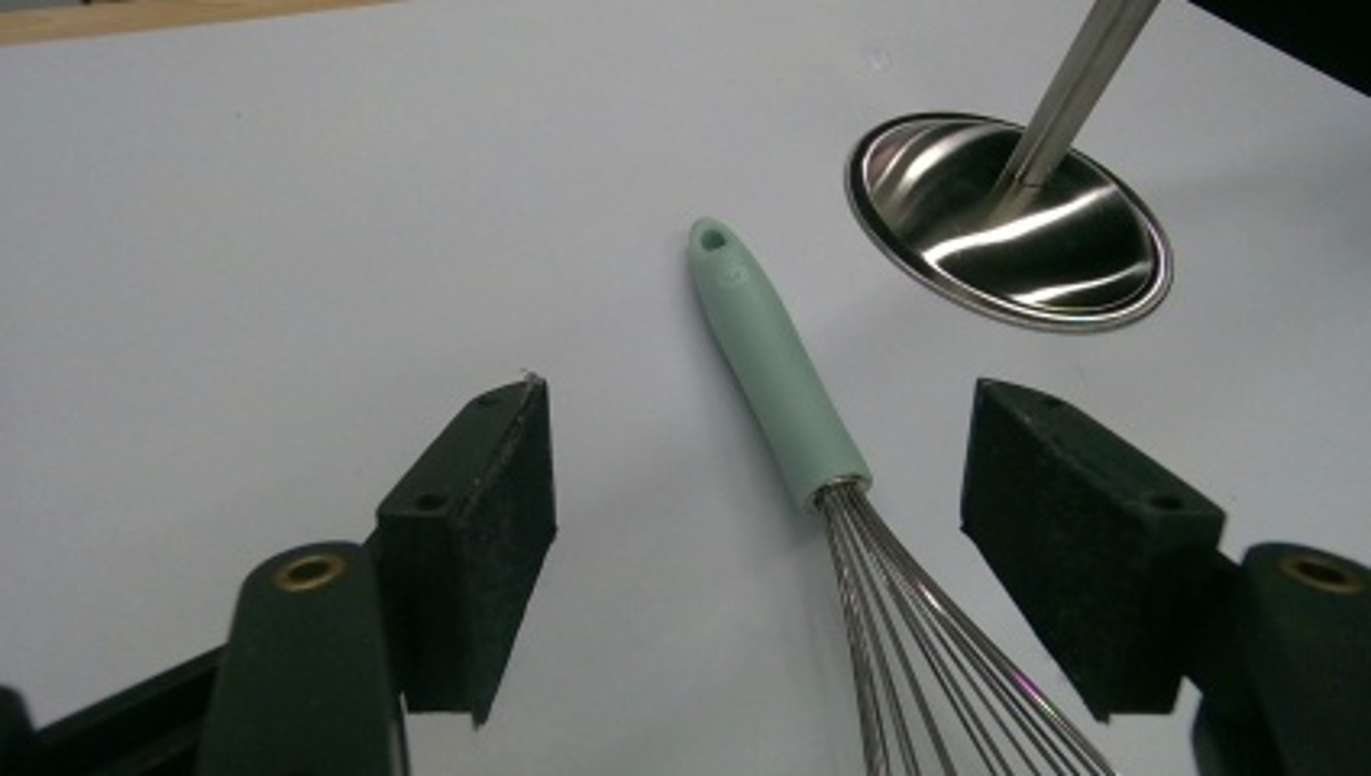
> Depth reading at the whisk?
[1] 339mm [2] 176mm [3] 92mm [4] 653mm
2
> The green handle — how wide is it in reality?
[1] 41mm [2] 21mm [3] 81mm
2
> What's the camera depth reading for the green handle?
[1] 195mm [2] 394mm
1
